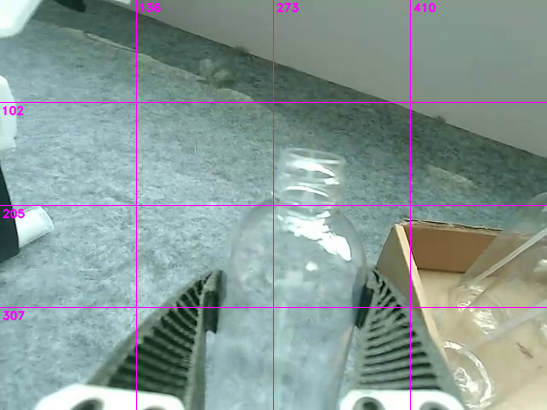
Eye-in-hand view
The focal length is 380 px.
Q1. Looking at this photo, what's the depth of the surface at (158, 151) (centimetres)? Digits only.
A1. 31.3

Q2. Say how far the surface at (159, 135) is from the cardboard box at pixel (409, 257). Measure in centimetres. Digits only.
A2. 22.7

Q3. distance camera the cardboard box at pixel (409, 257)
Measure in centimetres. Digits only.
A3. 21.8

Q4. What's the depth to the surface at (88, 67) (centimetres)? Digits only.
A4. 38.7

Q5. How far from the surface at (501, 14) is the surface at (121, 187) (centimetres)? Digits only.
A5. 36.0

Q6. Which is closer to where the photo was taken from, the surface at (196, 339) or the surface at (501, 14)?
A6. surface at (196, 339)

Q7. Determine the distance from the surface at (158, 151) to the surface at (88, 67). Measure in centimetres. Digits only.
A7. 15.2

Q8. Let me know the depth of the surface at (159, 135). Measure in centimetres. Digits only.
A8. 32.8

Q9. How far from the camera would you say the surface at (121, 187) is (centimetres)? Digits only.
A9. 27.7

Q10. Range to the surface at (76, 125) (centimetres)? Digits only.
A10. 31.9

